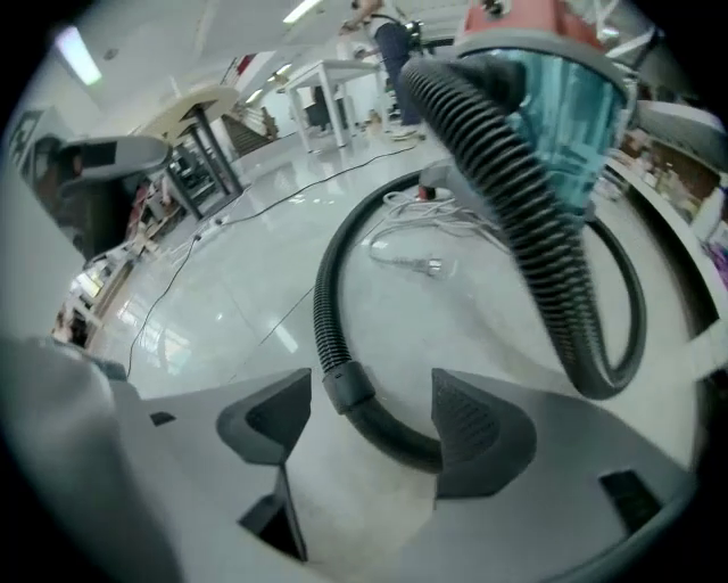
Operator: Is pixel (355,152) nearer to the point the photo was taken from than pixel (313,338)?
Robot: No.
Operator: distance pixel (413,263) and pixel (313,338)
I need it in centimetres. Roughly is fine. Digits only.
Robot: 22
Operator: What's the straight distance from pixel (342,153) over to pixel (355,152), in centimetres? Roughly is fine. Digits only.
Robot: 12
Operator: Looking at this photo, what's the depth of pixel (448,347), in centimetres? Roughly is fine. Digits only.
Robot: 22
